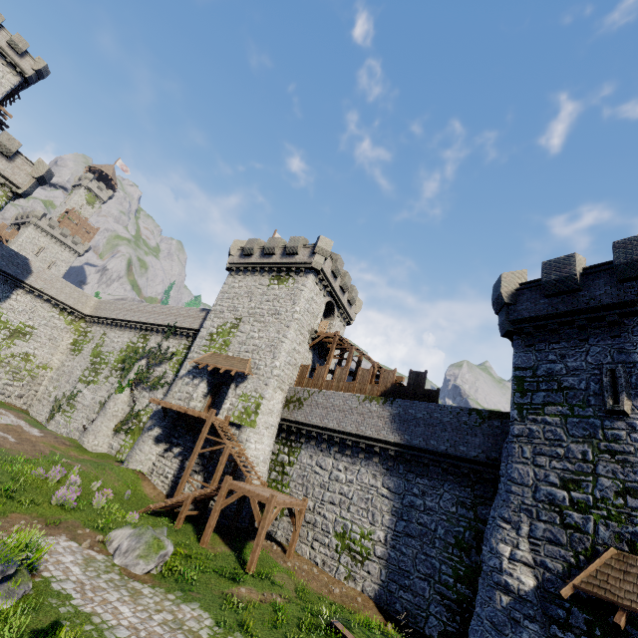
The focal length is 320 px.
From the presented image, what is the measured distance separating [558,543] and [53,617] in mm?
15372

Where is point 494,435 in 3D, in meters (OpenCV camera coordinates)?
(8.64, 5.70, 15.66)

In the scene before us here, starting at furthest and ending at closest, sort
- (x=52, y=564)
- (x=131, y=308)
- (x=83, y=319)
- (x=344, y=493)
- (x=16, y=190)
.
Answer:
(x=83, y=319) → (x=131, y=308) → (x=16, y=190) → (x=344, y=493) → (x=52, y=564)

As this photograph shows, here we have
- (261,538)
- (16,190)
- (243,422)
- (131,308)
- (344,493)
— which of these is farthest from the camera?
(131,308)

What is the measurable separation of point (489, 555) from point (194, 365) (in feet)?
78.2

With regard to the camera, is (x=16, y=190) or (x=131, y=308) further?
(x=131, y=308)

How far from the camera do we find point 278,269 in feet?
97.9

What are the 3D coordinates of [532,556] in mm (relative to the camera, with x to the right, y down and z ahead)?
(7572, 8420, 11297)

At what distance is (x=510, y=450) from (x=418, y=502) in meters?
5.91

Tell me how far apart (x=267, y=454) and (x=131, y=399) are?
19.2 meters

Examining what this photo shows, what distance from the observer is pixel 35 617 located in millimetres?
8125

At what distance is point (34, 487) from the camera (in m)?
15.5

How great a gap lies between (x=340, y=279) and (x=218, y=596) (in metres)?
25.3

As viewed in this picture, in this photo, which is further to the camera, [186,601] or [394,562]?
[394,562]

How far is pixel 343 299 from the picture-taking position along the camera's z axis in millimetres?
33062

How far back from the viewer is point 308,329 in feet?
91.9

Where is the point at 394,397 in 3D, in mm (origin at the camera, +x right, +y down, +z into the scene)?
(4866, 5060, 20625)

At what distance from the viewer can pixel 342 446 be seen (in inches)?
823

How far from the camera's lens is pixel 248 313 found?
28.4 meters

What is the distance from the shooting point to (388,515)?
17.2 meters

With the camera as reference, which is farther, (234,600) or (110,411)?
(110,411)

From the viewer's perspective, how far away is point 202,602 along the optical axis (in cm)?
1111

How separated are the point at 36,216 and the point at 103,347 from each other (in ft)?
157
